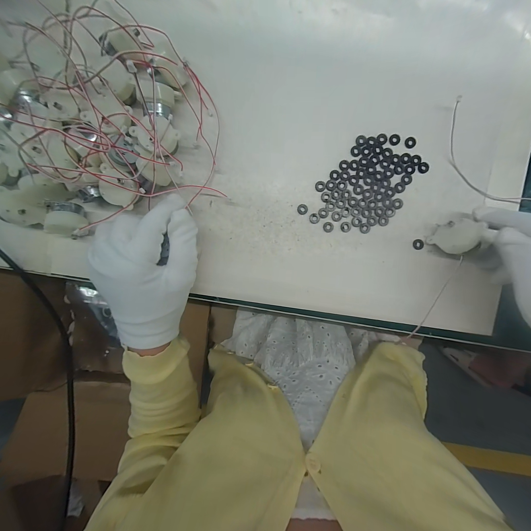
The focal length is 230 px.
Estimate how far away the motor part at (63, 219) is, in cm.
22.5
